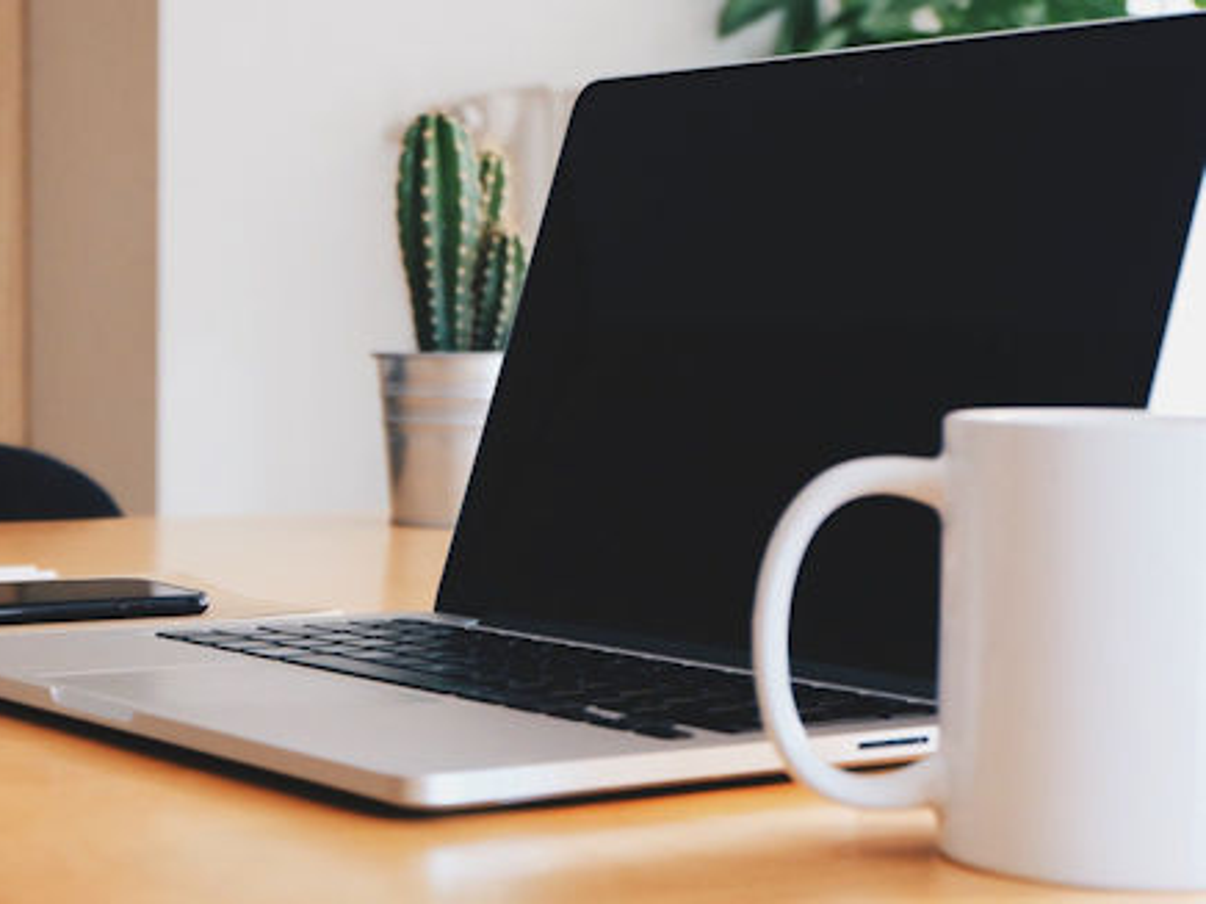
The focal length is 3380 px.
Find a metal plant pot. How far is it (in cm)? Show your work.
Location: (432, 429)
Edges: (421, 526), (443, 352)
Apparent size = √((443 − 421)² + (526 − 352)²) = 175 px
True size ≈ 9.0 cm
Depth = focal length × true size / apparent size = 3380 × 9.0 / 175 = 173.8 cm
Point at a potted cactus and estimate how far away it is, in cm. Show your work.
Location: (449, 313)
Edges: (430, 523), (463, 128)
Apparent size = √((463 − 430)² + (523 − 128)²) = 396 px
True size ≈ 21.5 cm
Depth = focal length × true size / apparent size = 3380 × 21.5 / 396 = 183.5 cm
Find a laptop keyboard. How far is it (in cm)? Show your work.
Location: (540, 675)
Edges: (164, 631), (933, 709)
Apparent size = √((933 − 164)² + (709 − 631)²) = 773 px
True size ≈ 22.0 cm
Depth = focal length × true size / apparent size = 3380 × 22.0 / 773 = 96.2 cm
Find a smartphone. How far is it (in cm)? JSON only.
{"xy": [4, 604], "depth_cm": 115.4}
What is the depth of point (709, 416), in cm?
107.6
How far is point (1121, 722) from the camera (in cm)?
77.0
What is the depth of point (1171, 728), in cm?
76.8
